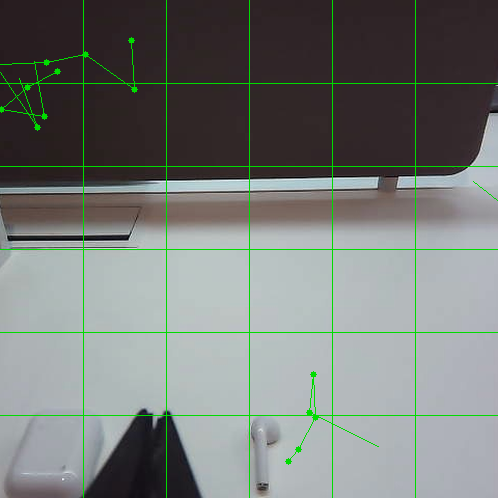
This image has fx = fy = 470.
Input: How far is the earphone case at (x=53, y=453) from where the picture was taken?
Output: Around 9.9 in
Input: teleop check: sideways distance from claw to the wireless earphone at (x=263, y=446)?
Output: 1.6 in to the right
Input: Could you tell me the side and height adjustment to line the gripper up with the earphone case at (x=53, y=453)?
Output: 2.8 in to the left, 5.6 in down
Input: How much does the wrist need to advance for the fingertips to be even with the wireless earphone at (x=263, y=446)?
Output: Around 4.3 in
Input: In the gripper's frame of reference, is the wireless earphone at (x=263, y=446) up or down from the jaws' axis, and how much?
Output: 6.1 in down
